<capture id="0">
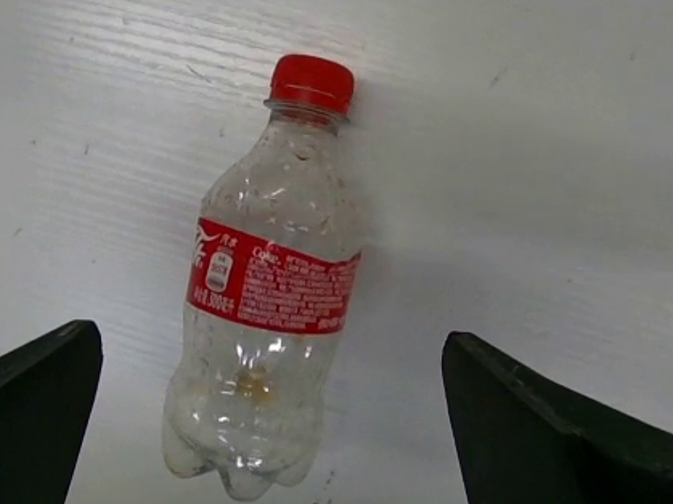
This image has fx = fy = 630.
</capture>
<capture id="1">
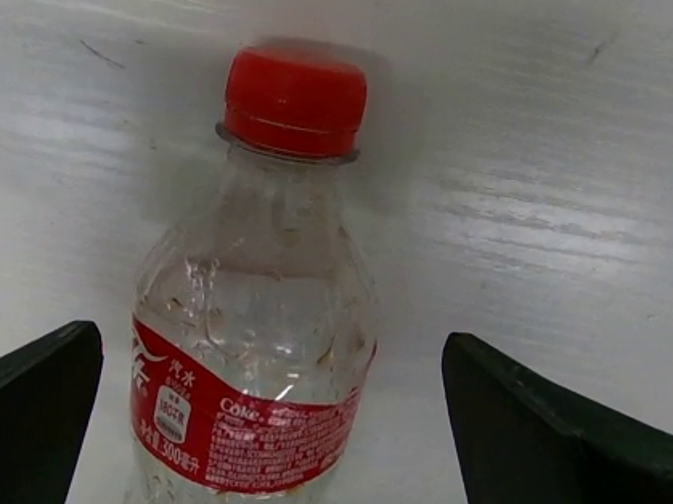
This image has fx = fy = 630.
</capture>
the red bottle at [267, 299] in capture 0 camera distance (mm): 209
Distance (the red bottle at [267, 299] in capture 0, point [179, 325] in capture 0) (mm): 80
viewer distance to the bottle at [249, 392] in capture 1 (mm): 134
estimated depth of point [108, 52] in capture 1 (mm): 148
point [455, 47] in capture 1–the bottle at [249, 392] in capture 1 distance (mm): 93
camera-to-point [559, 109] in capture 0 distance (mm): 253
